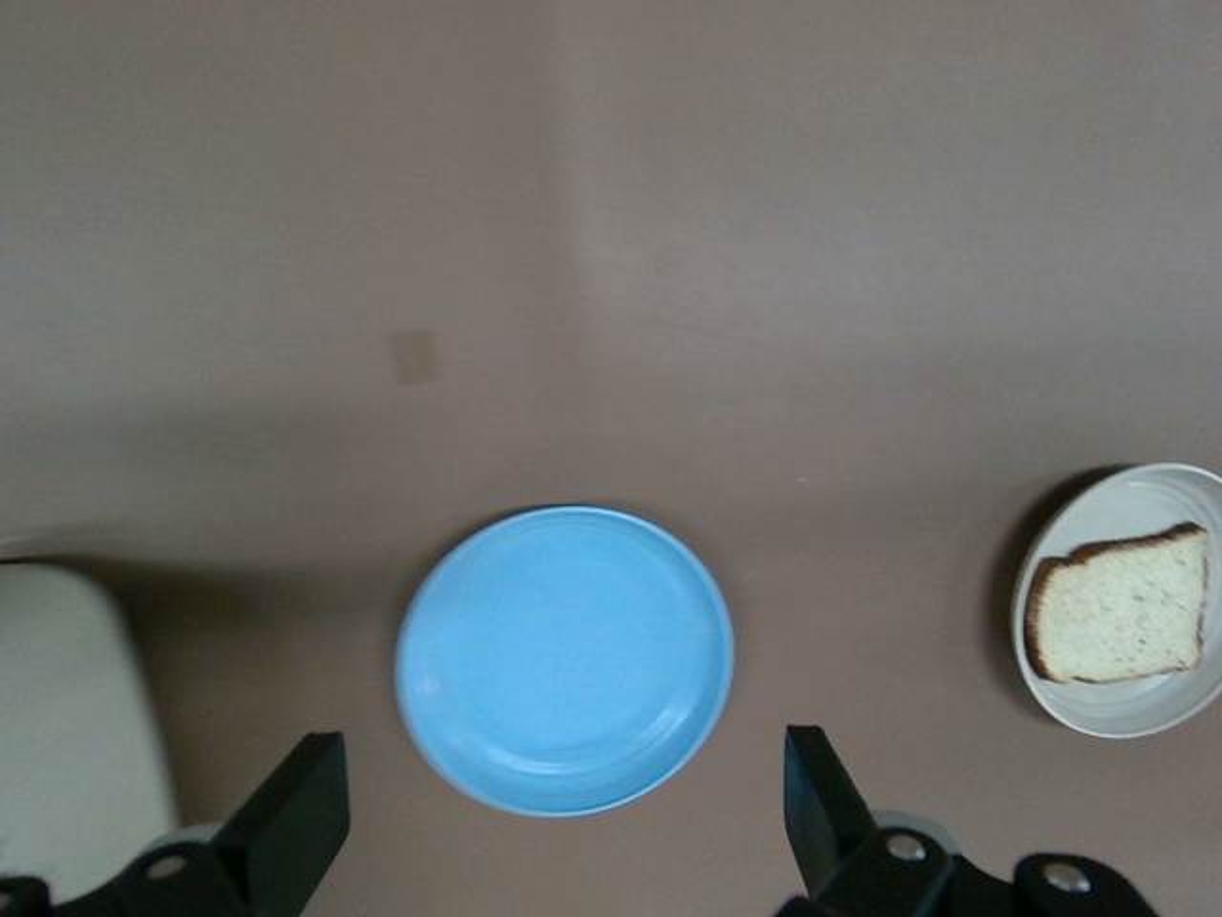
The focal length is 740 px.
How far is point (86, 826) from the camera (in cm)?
34.3
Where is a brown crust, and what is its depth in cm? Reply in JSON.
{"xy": [1089, 553], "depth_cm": 50.0}
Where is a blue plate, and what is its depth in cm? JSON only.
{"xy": [566, 660], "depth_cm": 45.9}
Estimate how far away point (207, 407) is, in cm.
40.6
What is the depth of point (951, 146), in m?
0.450
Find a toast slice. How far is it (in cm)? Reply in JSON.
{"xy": [1117, 606], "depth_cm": 50.7}
